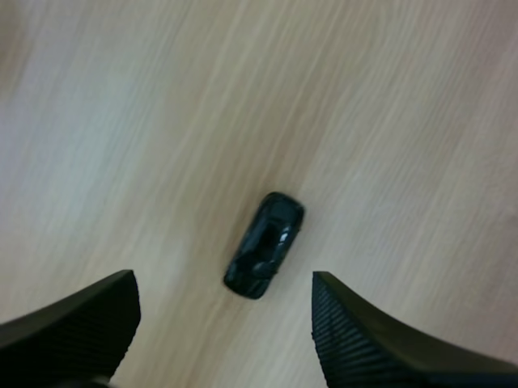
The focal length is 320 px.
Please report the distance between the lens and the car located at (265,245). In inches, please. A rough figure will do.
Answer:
7 in.
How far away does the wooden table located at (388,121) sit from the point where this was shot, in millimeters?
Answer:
199 mm.
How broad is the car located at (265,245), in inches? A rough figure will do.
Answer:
1 in.
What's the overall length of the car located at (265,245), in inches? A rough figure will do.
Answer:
3 in.
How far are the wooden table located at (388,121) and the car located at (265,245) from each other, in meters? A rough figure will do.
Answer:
0.11 m.
